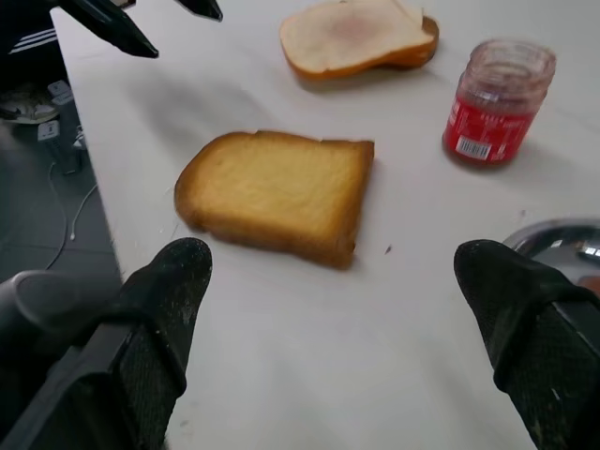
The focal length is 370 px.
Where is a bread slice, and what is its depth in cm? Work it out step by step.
Position in the image: (265, 189)
Opposite edges: (183, 169), (360, 206)
Apparent size = √((360 − 183)² + (206 − 169)²) = 181 px
Physical size ≈ 14.3 cm
Depth = focal length × physical size ÷ apparent size = 370 × 14.3 ÷ 181 = 29.2 cm
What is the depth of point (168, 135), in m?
0.35
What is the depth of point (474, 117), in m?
0.27
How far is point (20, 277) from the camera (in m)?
0.36
